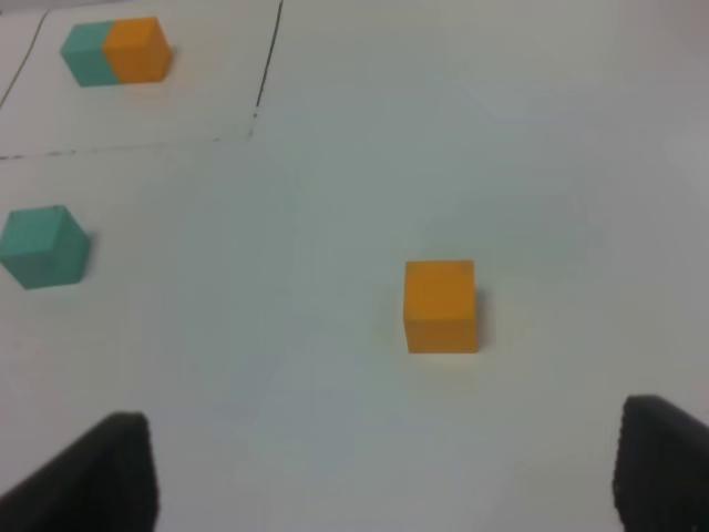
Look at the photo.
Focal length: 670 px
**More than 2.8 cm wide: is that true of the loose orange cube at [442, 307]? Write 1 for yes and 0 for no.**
1

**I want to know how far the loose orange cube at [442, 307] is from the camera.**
38.0 cm

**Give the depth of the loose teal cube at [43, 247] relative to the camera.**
44.6 cm

